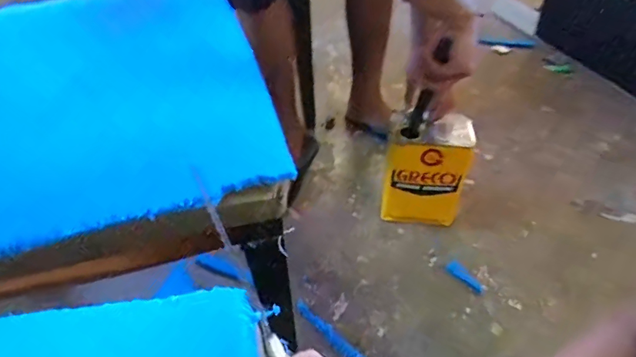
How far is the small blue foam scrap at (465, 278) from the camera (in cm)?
87.3
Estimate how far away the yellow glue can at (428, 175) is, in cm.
92.9
